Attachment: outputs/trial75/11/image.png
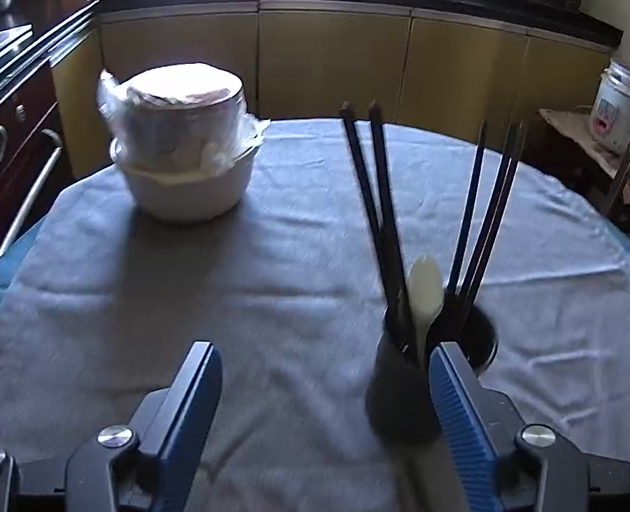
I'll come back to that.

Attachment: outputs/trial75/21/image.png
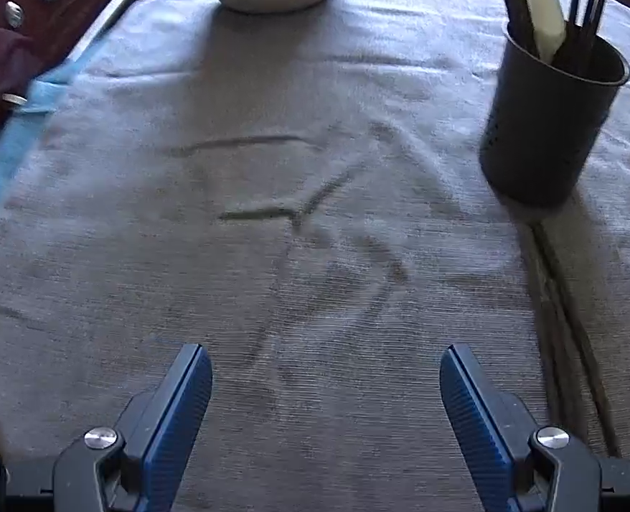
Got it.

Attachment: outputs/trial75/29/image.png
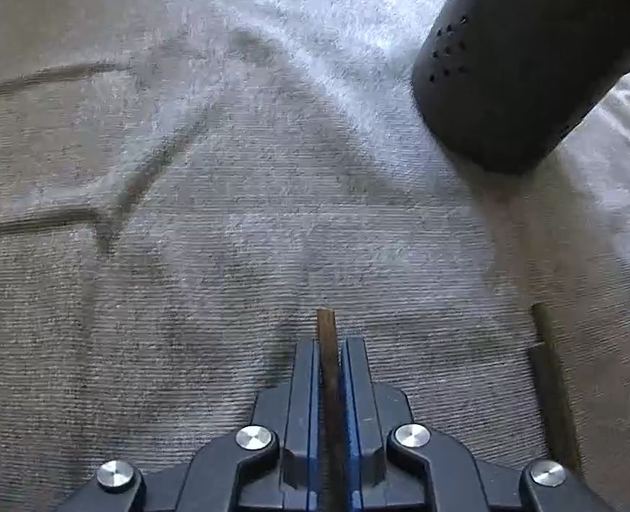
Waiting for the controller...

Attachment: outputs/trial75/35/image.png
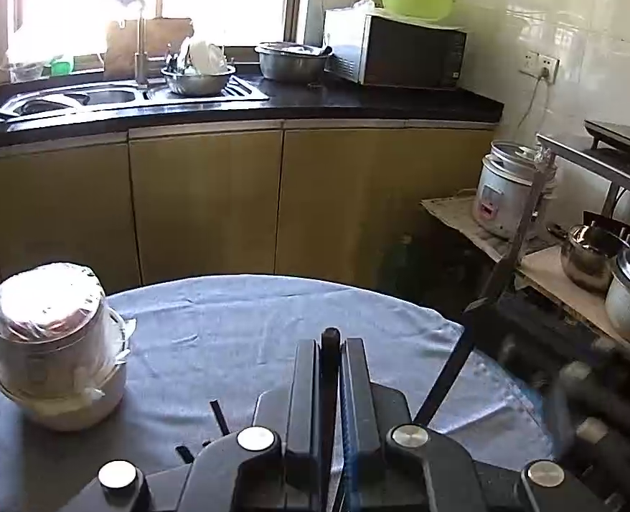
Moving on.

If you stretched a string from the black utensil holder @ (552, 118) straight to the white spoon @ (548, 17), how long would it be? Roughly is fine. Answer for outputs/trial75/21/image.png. approx. 73 mm
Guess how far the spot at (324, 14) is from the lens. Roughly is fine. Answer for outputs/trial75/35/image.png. approx. 1592 mm
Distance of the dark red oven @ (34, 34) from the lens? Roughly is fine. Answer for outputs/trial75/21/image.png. approx. 400 mm
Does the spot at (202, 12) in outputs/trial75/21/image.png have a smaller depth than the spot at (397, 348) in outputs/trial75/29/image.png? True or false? false
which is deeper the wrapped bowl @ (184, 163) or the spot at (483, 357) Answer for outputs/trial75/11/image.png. the wrapped bowl @ (184, 163)
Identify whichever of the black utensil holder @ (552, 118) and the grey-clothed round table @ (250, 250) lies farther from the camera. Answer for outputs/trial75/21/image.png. the grey-clothed round table
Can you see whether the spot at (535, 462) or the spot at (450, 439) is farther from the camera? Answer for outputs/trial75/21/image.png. the spot at (450, 439)
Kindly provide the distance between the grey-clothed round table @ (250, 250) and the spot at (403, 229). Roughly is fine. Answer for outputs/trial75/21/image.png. approx. 92 mm
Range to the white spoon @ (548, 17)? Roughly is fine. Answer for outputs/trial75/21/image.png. approx. 217 mm
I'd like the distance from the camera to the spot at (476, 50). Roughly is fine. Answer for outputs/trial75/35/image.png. approx. 1524 mm
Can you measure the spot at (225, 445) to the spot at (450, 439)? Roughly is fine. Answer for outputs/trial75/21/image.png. approx. 107 mm
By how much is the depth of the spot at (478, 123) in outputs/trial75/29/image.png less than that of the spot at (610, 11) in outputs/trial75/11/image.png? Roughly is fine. 1030 mm
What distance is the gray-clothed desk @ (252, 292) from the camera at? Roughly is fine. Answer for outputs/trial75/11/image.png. approx. 439 mm
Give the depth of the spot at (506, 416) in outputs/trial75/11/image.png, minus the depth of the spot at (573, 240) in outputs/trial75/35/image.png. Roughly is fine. -803 mm
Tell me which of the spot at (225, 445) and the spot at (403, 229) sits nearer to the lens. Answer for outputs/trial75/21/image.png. the spot at (225, 445)
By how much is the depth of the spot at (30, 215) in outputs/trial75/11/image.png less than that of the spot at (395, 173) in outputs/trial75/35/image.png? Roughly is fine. 860 mm
